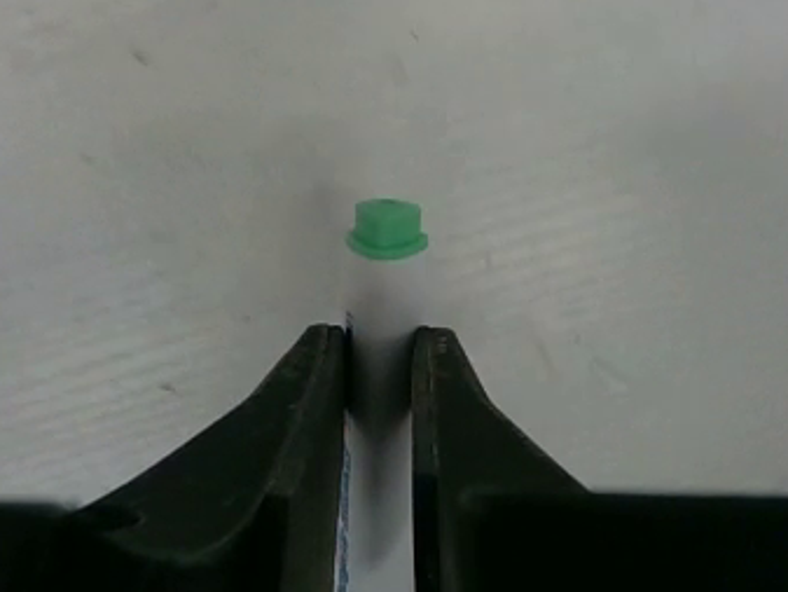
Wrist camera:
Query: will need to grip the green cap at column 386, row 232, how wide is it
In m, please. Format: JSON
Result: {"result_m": 0.011}
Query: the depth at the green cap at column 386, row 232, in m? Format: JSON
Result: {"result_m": 0.142}
